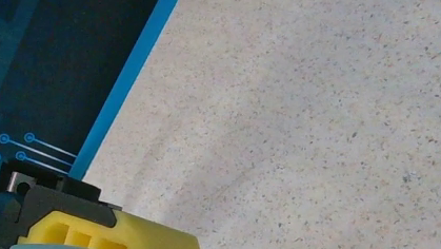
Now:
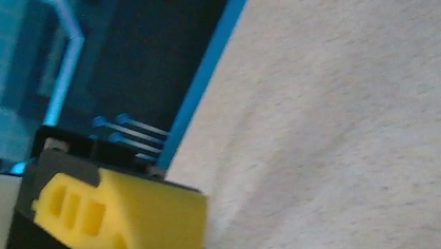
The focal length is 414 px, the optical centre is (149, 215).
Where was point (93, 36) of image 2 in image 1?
[1, 51]
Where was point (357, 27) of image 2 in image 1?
[257, 78]
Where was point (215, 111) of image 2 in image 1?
[124, 138]
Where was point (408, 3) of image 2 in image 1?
[300, 64]
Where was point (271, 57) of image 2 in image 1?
[180, 93]
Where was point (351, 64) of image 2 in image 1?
[252, 110]
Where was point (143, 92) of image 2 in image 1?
[52, 112]
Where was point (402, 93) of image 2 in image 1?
[295, 141]
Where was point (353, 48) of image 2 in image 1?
[253, 95]
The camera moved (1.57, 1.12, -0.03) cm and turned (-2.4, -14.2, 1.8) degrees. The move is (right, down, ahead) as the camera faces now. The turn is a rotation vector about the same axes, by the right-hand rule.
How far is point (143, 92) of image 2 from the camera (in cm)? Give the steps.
Same point in image 1: (52, 112)
Lens distortion: small
Without the rotation = (52, 112) rotated by (2.4, 14.2, -1.8) degrees = (152, 98)
Parallax in x = 152 − 143 = 9 px, too small to triangulate
Estimated depth ≈ 73.4 cm
